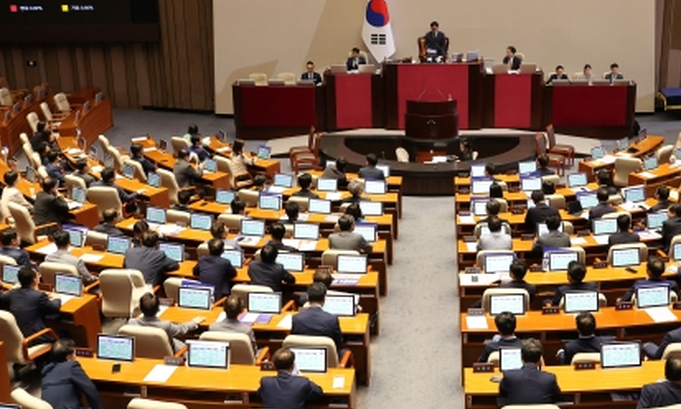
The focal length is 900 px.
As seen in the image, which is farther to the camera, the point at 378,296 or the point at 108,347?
the point at 378,296

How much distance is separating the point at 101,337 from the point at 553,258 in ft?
13.6

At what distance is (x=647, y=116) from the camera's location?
1868cm

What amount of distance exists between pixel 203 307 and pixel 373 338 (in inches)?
69.1

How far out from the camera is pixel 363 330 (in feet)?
24.5

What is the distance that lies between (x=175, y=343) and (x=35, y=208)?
410cm

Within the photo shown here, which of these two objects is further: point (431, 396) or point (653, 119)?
point (653, 119)

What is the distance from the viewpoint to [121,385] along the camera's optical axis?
21.9 feet

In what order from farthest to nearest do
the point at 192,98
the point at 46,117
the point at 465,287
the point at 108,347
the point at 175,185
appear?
the point at 192,98 → the point at 46,117 → the point at 175,185 → the point at 465,287 → the point at 108,347

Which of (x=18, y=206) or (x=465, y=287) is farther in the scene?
(x=18, y=206)

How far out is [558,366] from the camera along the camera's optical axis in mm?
6450

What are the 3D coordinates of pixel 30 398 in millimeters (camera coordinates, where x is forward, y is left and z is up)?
(6080, 1993, -1251)

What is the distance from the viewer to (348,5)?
61.2ft

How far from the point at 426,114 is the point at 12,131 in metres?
7.36

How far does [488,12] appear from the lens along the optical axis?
60.5 ft

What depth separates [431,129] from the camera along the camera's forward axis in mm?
15350

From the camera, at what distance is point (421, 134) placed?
1542 cm

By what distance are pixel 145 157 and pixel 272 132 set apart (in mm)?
3953

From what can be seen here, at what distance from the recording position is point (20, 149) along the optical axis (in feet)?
55.8

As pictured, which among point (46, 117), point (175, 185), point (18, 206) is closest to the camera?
point (18, 206)

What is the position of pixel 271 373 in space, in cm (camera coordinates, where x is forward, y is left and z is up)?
(659, 49, -122)

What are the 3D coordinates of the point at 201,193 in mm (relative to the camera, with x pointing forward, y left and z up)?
(12967, 1939, 154)

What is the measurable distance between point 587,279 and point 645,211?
2.50 m
